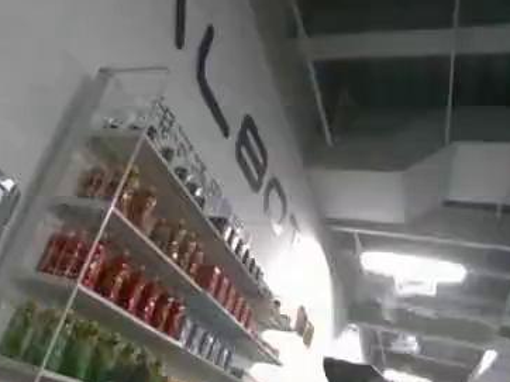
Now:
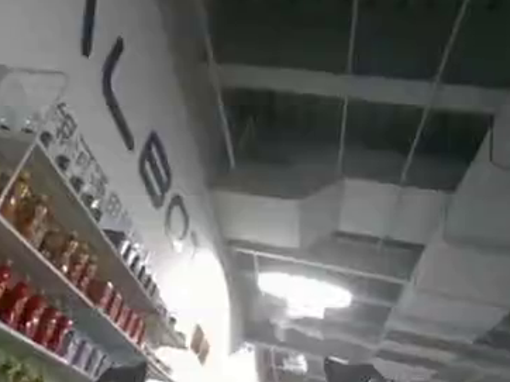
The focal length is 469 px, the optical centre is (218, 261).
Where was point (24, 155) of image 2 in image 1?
[134, 151]
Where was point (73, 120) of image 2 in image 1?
[171, 112]
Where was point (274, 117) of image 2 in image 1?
[371, 86]
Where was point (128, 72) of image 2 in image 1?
[220, 58]
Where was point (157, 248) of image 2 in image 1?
[257, 232]
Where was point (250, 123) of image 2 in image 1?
[345, 95]
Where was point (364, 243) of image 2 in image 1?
[480, 211]
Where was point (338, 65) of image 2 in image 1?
[442, 19]
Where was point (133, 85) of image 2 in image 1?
[225, 70]
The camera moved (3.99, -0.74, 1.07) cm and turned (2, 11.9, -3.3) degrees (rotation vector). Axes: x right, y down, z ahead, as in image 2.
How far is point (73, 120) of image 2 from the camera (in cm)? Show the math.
In image 1: (171, 112)
Lens distortion: small
With the camera's turn undone = (171, 112) rotated by (-2, -11.9, 3.3) degrees = (79, 119)
Parallax in x = 79 - 73 = 6 px, too small to triangulate
Depth by eye ≈ 253.7 cm
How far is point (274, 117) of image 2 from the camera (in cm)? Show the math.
In image 1: (371, 86)
Lens distortion: small
With the camera's turn undone = (371, 86) rotated by (-2, -11.9, 3.3) degrees = (276, 118)
Parallax in x = 276 - 274 = 2 px, too small to triangulate
Depth by eye ≈ 505.1 cm
